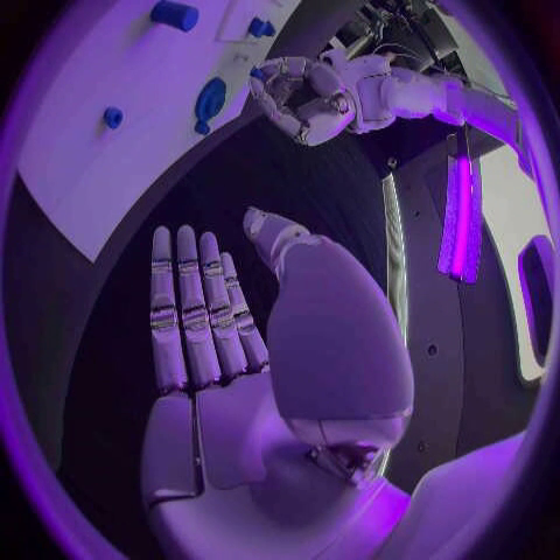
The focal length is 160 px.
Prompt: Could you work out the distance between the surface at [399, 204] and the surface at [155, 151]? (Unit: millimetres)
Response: roughly 2792mm

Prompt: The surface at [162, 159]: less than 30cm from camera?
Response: Yes

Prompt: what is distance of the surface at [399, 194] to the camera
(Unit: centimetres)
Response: Around 190.4cm.

